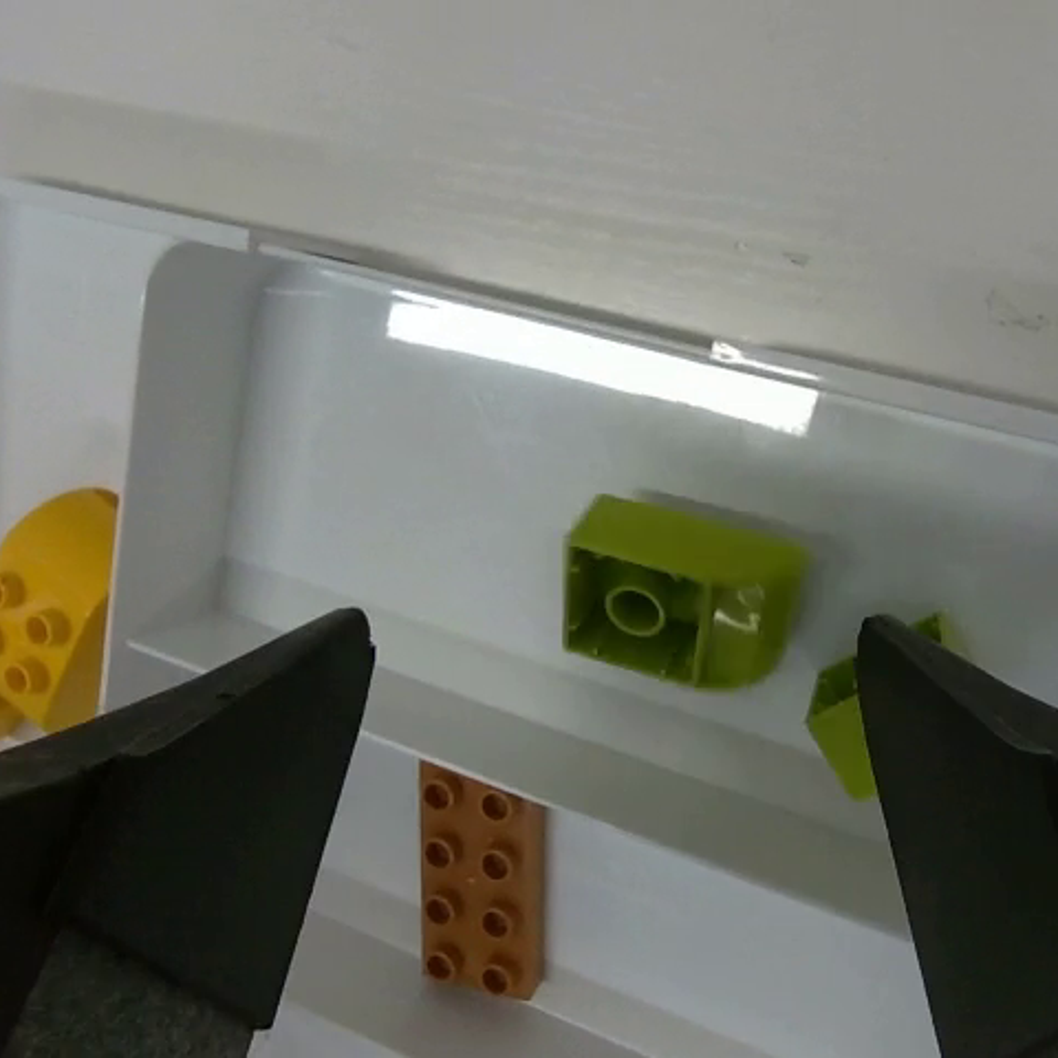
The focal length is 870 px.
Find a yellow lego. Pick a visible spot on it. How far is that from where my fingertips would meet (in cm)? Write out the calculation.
Where the fingertips would meet: pixel (609, 634), depth ≈ 14.9 cm
Yellow lego: pixel (34, 638), depth ≈ 21.4 cm
Forward = object depth - fingertip depth = 21.4 - 14.9 = 6.5 cm
Right of the fingertips ≈ -14.7 cm
Down from the fingertips ≈ 1.0 cm
Total distance = √(forward² + right² + down²) = √(6.5² + (-14.7)² + 1.0²) = 16.1 cm
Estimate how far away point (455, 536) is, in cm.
22.0
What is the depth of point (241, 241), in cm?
18.6
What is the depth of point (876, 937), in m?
0.20
